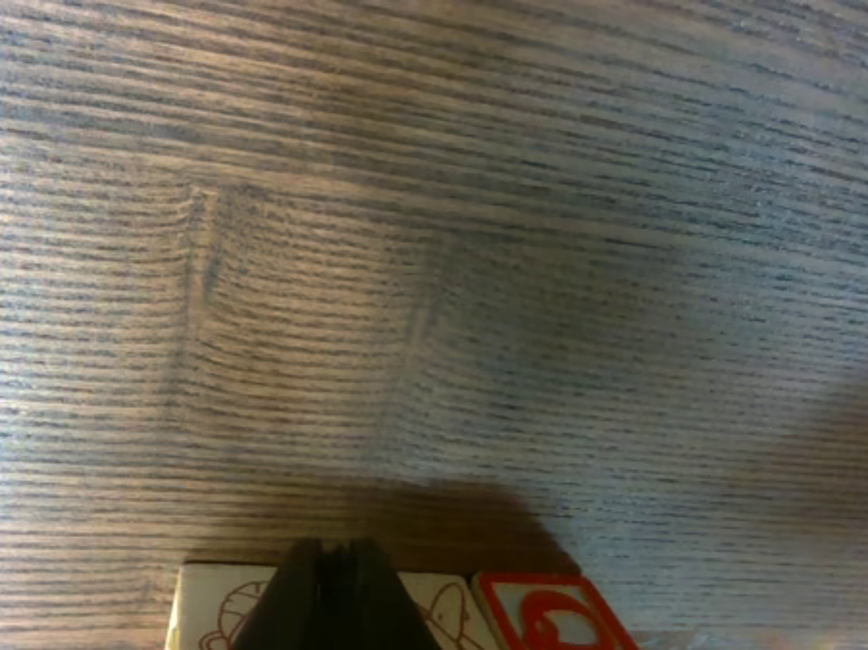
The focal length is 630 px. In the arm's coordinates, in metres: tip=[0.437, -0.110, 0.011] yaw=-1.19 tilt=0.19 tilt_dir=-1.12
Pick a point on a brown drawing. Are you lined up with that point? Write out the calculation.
Brown drawing: at (222, 614)
Going straight down, the gripper lands at: (314, 479)
Offset right in the image ≈ -0.018 m
Offset up in the image ≈ -0.019 m
Image right, in the arm's axes = (cos(yaw), sin(yaw)) = (cos(-1.19), sin(-1.19)) = (0.372, -0.928)
Image up, in the arm's axes = (-sin(yaw), cos(yaw)) = (0.928, 0.372)
Move = offset right * image right + offset up * image up = -0.018 * (0.372, -0.928) + (-0.019) * (0.928, 0.372) = (-0.024, 0.010) m
Goal = tip + move = (0.437, -0.110) + (-0.024, 0.010) = (0.413, -0.100) m
Length of the move = sqrt((-0.024)^2 + 0.010^2) = 0.026 m
Lined up (within 0.02 m)? 0.026 >= 0.02, so no
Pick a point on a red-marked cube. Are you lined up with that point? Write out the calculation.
Red-marked cube: at (562, 635)
Going straight down, the gripper lands at: (314, 479)
Offset right in the image ≈ 0.048 m
Offset up in the image ≈ -0.034 m
Image right, in the arm's axes = (cos(yaw), sin(yaw)) = (cos(-1.19), sin(-1.19)) = (0.372, -0.928)
Image up, in the arm's axes = (-sin(yaw), cos(yaw)) = (0.928, 0.372)
Move = offset right * image right + offset up * image up = 0.048 * (0.372, -0.928) + (-0.034) * (0.928, 0.372) = (-0.014, -0.057) m
Goal = tip + move = (0.437, -0.110) + (-0.014, -0.057) = (0.423, -0.167) m
Length of the move = sqrt((-0.014)^2 + (-0.057)^2) = 0.059 m
Lined up (within 0.02 m)? 0.059 >= 0.02, so no
